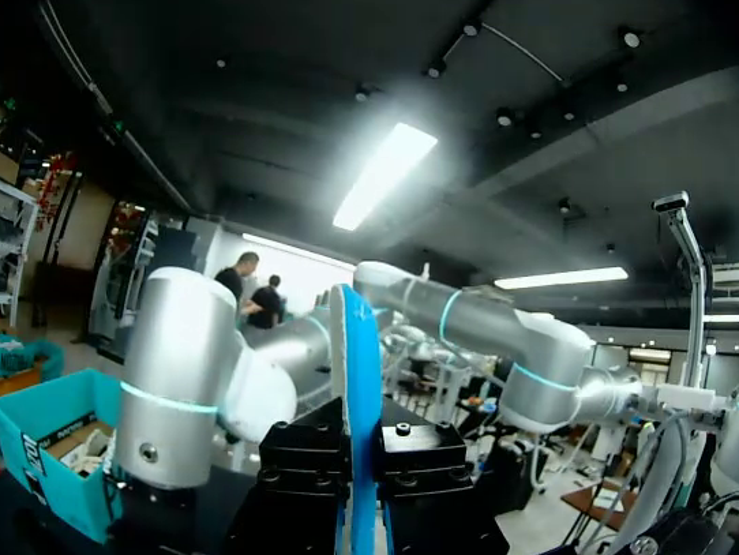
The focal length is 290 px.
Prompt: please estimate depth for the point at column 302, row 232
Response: 197.2 inches

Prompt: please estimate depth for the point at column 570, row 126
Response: 54.1 inches

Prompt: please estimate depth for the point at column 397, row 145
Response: 71.0 inches

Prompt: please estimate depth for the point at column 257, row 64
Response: 75.0 inches

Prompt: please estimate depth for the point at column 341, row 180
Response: 140.6 inches

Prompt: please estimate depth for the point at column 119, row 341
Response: 45.0 inches

